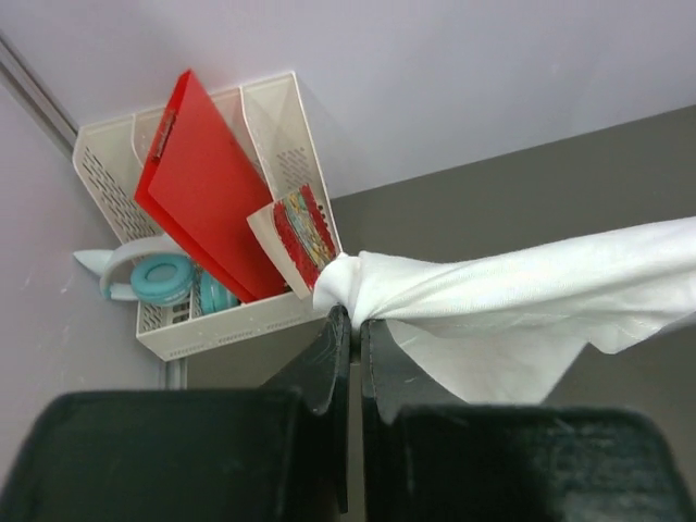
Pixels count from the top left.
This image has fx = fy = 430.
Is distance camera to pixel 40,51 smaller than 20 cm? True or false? false
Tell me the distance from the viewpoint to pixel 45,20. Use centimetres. 50.7 cm
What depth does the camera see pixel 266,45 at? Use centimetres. 58.9 cm
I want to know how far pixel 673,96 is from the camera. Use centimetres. 84.4 cm
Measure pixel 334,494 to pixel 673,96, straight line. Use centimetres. 107.5 cm
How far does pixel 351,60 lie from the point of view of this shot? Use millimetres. 634 mm
